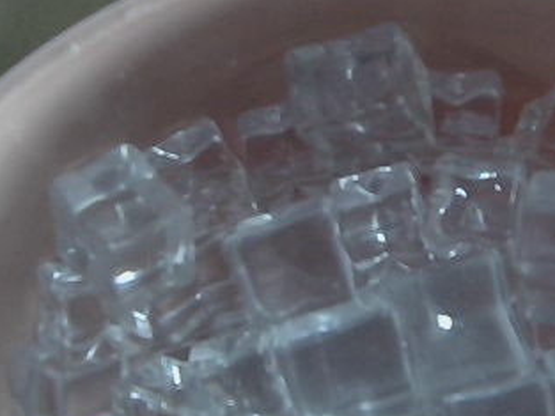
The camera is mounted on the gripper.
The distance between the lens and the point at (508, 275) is 16 centimetres.
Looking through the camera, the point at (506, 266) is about 16 centimetres away.
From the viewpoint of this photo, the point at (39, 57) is 12 centimetres away.
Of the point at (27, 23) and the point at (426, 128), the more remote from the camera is the point at (27, 23).
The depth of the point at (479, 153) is 17 centimetres.
